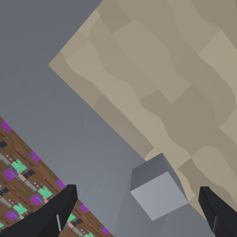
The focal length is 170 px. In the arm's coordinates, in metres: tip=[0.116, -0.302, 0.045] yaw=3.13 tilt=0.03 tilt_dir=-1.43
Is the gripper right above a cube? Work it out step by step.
Cube: at (157, 187)
Spot straight below the gripper: (139, 142)
Gap right in the picture ≈ 0.018 m
Gap up in the picture ≈ -0.032 m
Picture right, in the arm's axes = (cos(yaw), sin(yaw)) = (cos(3.13), sin(3.13)) = (-1.000, 0.012)
Picture up, in the arm's axes = (-sin(yaw), cos(yaw)) = (-0.012, -1.000)
Move = gap right · picture right + gap up · picture up = 0.018 · (-1.000, 0.012) + (-0.032) · (-0.012, -1.000) = (-0.018, 0.032) m
Goal = tip + move = (0.116, -0.302) + (-0.018, 0.032) = (0.098, -0.270) m
Distance to move = √((-0.018)² + 0.032²) = 0.037 m
Lined up (within 0.02 m)? 0.037 ≥ 0.02, so no
